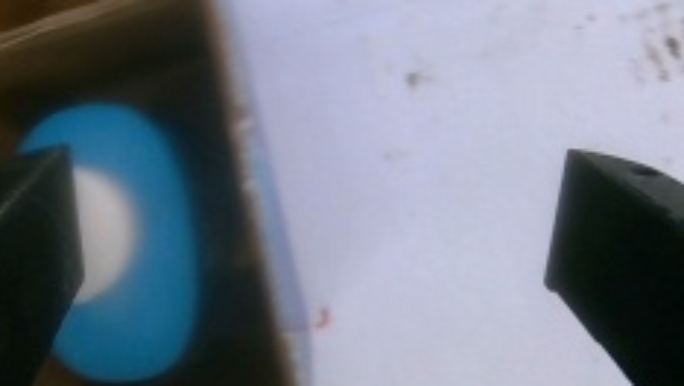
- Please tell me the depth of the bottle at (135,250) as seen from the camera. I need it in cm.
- Its depth is about 16.3 cm.
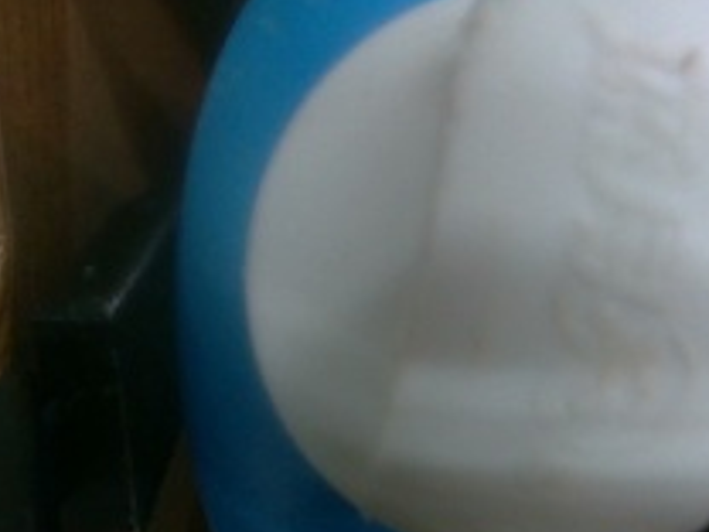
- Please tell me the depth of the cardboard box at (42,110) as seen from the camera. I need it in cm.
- Its depth is about 8.4 cm.
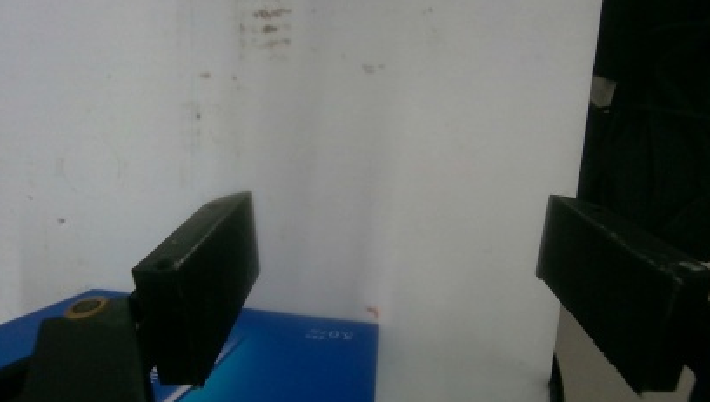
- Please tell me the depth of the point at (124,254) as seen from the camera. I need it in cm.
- Its depth is about 31.4 cm.
